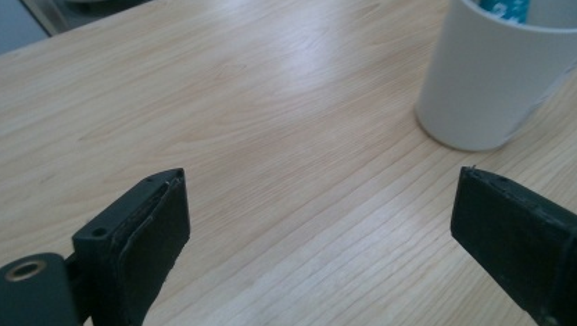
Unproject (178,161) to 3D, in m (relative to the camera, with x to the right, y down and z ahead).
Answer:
(-0.084, -0.001, 0.228)

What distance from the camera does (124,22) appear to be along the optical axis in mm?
347

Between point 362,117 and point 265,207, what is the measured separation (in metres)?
0.107

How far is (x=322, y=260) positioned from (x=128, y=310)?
132mm

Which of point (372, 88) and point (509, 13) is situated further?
point (372, 88)

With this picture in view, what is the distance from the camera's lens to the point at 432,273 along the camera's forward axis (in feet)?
0.555

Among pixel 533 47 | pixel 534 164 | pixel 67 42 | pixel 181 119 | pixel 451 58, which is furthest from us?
pixel 67 42

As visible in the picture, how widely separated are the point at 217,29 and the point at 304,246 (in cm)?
25.6

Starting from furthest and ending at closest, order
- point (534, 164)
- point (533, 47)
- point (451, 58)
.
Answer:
point (534, 164)
point (451, 58)
point (533, 47)

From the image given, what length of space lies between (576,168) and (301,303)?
20.4 cm

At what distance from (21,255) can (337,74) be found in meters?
0.270

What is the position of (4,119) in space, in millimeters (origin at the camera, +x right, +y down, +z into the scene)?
(-254, -39, 266)

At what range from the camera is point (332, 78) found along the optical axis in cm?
26.8

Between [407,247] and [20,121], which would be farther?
[20,121]

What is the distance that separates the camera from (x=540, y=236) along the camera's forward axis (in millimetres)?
65

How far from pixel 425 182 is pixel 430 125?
0.139 ft

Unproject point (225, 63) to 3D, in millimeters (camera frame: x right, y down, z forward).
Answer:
(-61, -97, 291)

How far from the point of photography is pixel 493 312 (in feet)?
0.513

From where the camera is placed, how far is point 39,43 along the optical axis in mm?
330

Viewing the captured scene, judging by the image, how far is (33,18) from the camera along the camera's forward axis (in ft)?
3.342

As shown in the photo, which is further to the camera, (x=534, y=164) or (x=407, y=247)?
(x=534, y=164)

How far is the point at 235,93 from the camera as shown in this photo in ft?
0.871

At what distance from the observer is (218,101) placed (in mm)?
261
